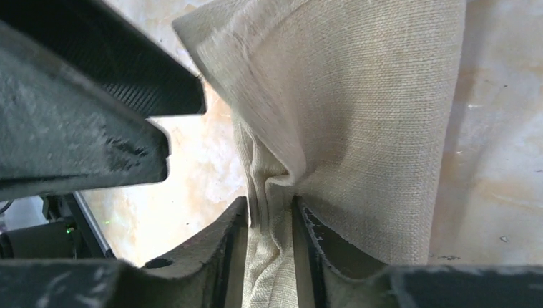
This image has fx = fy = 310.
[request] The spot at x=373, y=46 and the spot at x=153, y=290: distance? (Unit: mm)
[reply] approx 100 mm
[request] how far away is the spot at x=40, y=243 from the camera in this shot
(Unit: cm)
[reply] It's about 31.9 cm away.
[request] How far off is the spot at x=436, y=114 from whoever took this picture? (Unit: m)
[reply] Somewhere near 0.104 m.
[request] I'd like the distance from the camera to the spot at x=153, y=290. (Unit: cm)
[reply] Roughly 4.1 cm from the viewpoint.
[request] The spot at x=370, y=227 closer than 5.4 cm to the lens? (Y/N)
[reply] N
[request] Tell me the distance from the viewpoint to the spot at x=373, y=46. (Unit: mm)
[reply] 107 mm, roughly.
